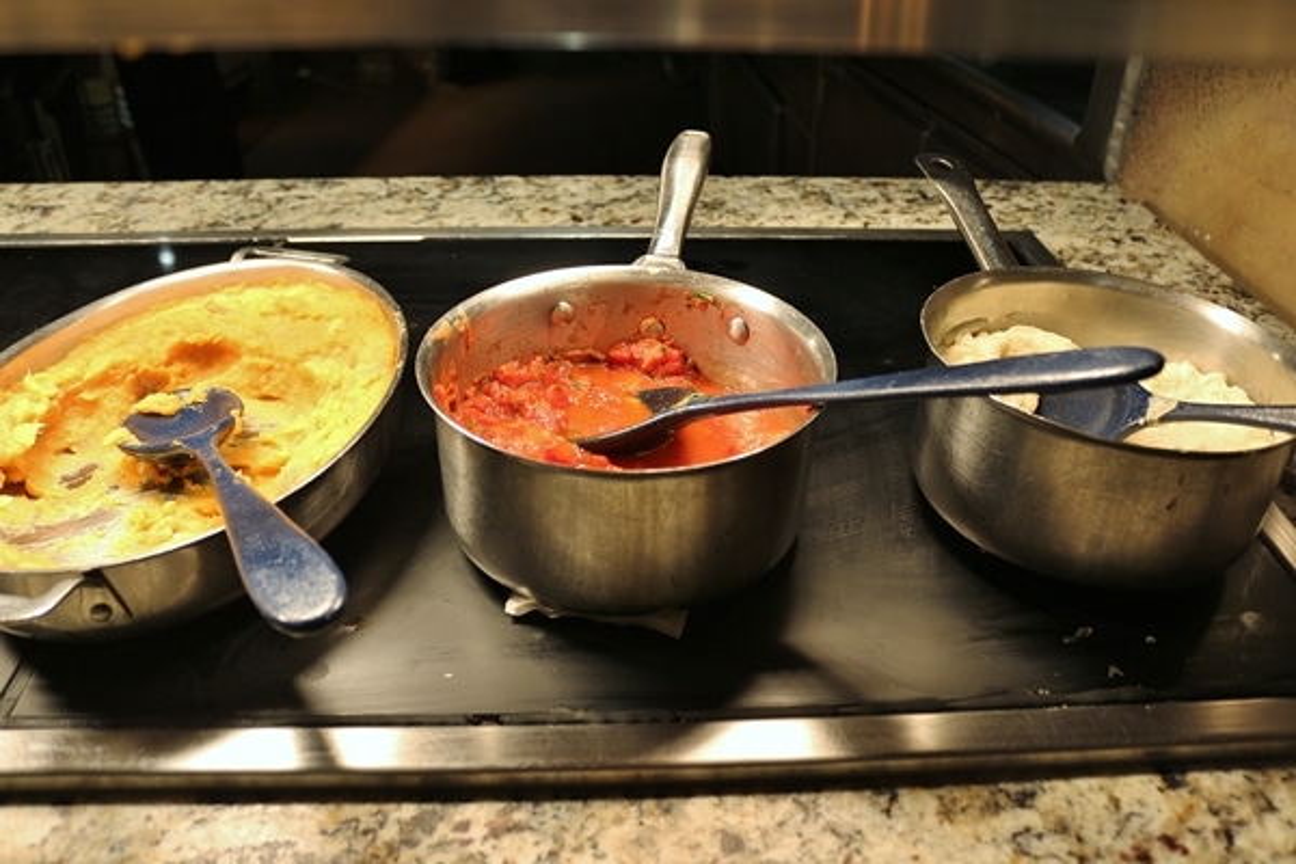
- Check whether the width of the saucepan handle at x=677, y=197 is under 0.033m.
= yes
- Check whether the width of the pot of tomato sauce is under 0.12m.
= no
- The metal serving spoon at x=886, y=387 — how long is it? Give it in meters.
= 0.235
